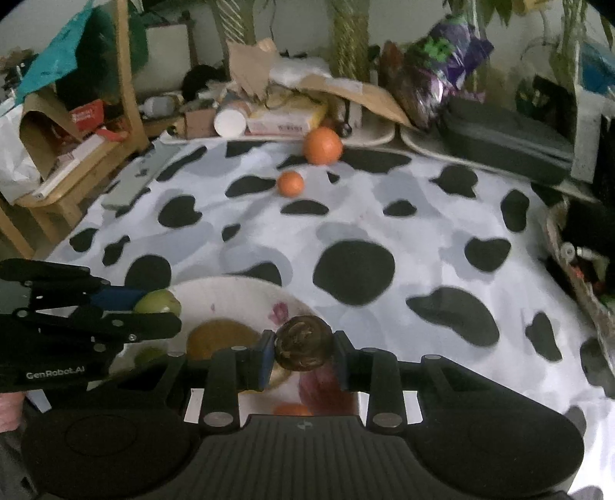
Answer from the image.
The camera is separated from the point at [203, 260] by 27.6 cm.
The Euclidean distance from the point at [117, 150] to the point at [423, 285] measures 89.6 cm.
Of the point at [123, 70] and the point at [423, 285], nearest the camera position is the point at [423, 285].
Of the point at [117, 150] and the point at [235, 112], the one in front from the camera's view is the point at [235, 112].
Measured from the camera, the point at [406, 242] is 26.4 cm away.
The straight-line distance between the point at [406, 242] and the point at [166, 366] is 23.9 cm.
Seen from the camera, the point at [166, 366] lies at a depth of 7.9 cm.
